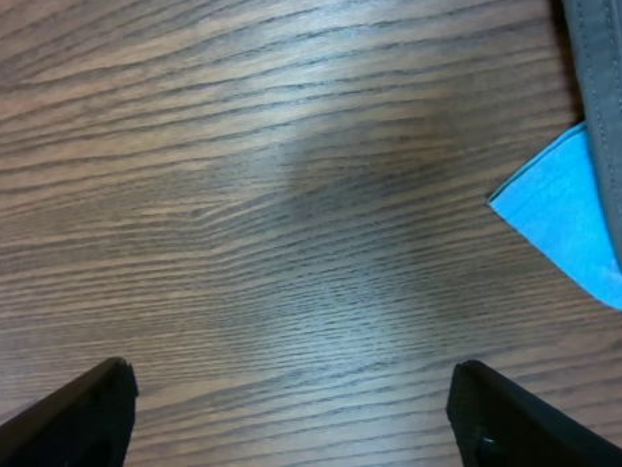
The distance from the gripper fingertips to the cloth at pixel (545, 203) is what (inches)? Approx. 5.2in
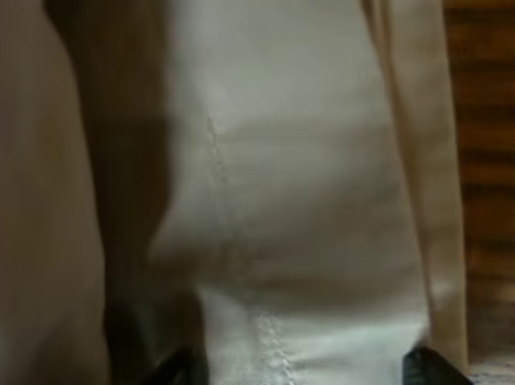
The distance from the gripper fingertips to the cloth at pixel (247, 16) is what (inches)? Approx. 2.5in
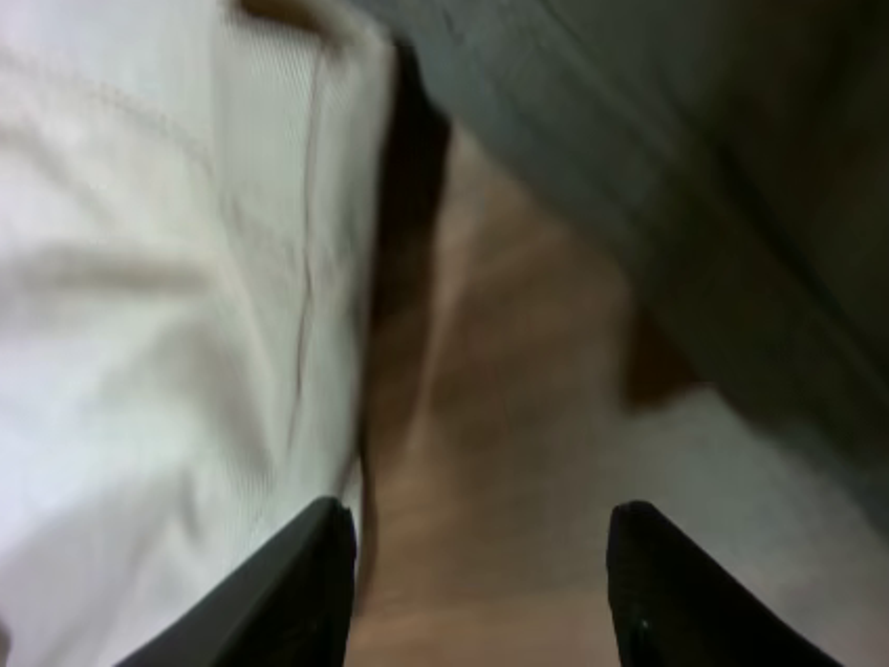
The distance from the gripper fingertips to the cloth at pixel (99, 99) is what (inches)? Approx. 3.8in
